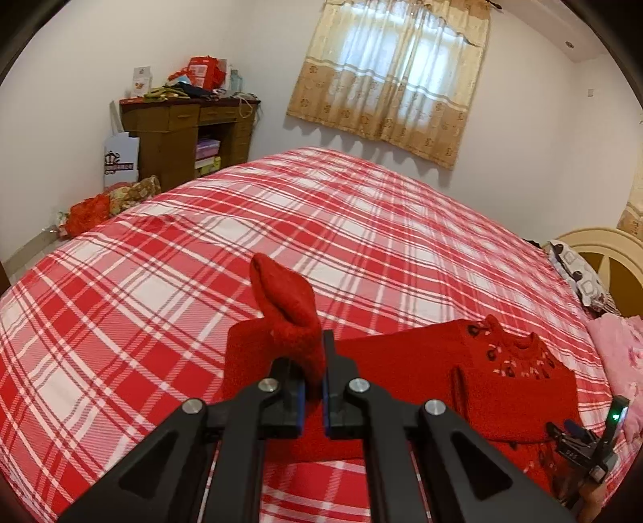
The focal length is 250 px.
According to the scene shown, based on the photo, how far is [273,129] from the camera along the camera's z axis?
2.005 meters

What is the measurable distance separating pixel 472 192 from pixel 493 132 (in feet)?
1.977

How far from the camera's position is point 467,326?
32.3cm

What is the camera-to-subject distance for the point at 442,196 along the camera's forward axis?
1118mm

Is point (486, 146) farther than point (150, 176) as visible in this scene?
Yes

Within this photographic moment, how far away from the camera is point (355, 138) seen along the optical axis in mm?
1867

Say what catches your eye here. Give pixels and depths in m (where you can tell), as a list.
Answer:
- wooden desk (176, 136): 1.204 m
- curtained window (394, 76)

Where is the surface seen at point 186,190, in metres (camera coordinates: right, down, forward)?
(-0.269, -0.176, 0.447)

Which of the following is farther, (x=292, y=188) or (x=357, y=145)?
(x=357, y=145)

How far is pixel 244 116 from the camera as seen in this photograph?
1757 mm

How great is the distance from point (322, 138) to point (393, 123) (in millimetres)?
645

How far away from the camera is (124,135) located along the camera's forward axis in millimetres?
1084

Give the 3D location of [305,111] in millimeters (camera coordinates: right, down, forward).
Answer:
(-78, -1405, 1789)

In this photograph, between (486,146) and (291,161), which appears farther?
(486,146)

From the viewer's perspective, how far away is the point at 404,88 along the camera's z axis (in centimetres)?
144.5

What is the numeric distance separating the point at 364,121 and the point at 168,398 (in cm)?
212.7

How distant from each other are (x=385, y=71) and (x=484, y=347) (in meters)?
2.084

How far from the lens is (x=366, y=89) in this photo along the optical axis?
60.83 inches
